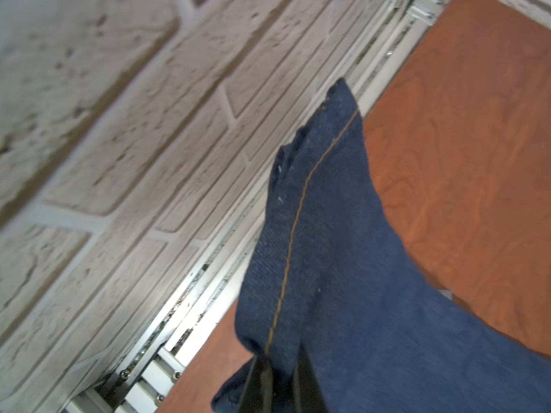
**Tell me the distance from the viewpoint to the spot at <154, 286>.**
about 271 millimeters

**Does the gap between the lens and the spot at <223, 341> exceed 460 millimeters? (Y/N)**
N

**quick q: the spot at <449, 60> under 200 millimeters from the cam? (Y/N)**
N

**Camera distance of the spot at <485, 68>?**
about 328 millimeters

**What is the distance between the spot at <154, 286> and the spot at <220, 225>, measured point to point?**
about 109 millimeters

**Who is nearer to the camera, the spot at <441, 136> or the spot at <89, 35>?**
the spot at <89, 35>

